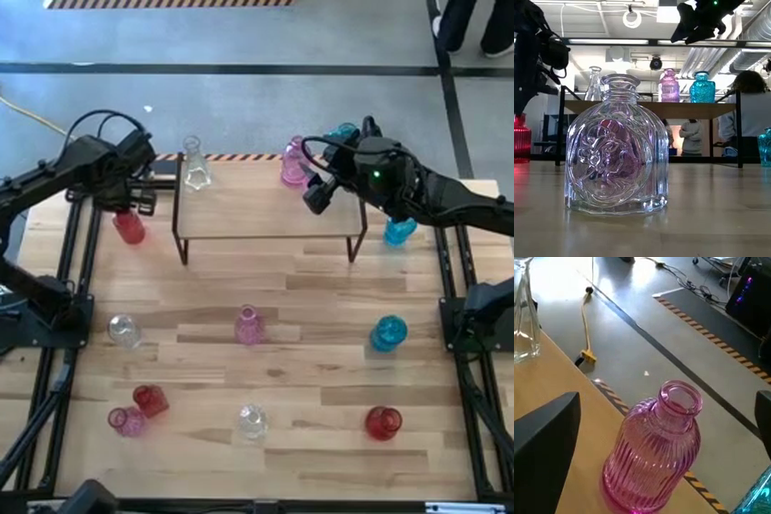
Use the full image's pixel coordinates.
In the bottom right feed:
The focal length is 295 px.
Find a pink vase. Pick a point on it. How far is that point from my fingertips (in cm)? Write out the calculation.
Where the fingertips would meet: pixel (671, 402), depth ≈ 10.9 cm
Pink vase: pixel (654, 448), depth ≈ 20.2 cm
Forward = object depth − fingertip depth = 20.2 − 10.9 = 9.3 cm
Right of the fingertips ≈ -0.2 cm
Down from the fingertips ≈ 4.8 cm
Distance = √(forward² + right² + down²) = √(9.3² + (-0.2)² + 4.8²) = 10.5 cm
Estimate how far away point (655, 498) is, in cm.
24.0
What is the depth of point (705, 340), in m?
2.375
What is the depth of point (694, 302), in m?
2.799
